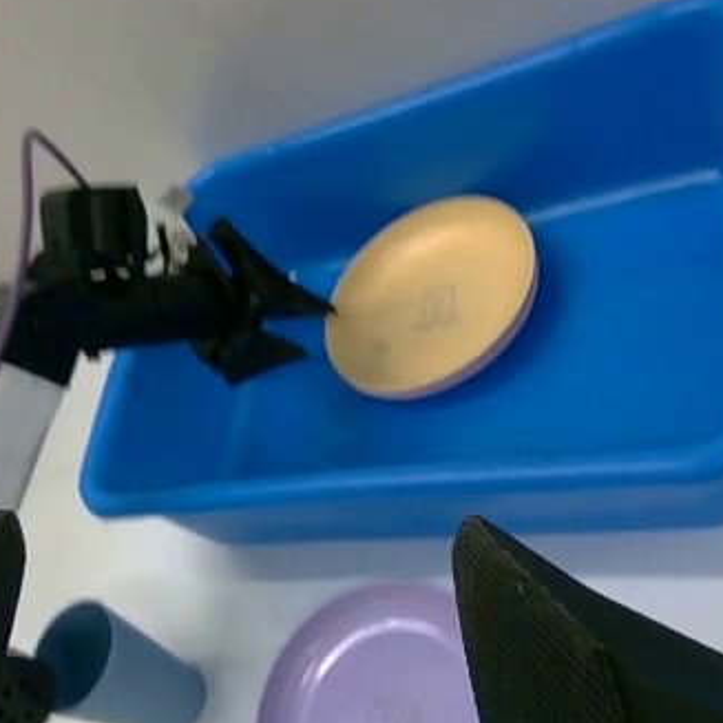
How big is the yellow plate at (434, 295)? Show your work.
True size ≈ 19.9 cm
Edges: (349, 382), (516, 215)
Apparent size = √((516 - 349)² + (382 - 215)²) = 236 px
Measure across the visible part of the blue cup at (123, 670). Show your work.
True size ≈ 6.8 cm
Edges: (91, 719), (145, 638)
Apparent size = √((145 - 91)² + (719 - 638)²) = 97 px
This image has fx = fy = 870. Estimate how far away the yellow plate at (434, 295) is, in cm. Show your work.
Distance from the camera = focal length × true size / apparent size = 870 × 19.9 / 236 = 73.4 cm
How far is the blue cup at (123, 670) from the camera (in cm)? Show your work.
Distance from the camera = focal length × true size / apparent size = 870 × 6.8 / 97 = 61.0 cm
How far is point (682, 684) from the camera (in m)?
0.077
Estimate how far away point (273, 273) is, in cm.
70.2
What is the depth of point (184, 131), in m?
0.816
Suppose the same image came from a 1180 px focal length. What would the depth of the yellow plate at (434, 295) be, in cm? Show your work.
Distance from the camera = focal length × true size / apparent size = 1180 × 19.9 / 236 = 99.5 cm
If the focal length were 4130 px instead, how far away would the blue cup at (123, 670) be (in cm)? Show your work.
Distance from the camera = focal length × true size / apparent size = 4130 × 6.8 / 97 = 289.5 cm
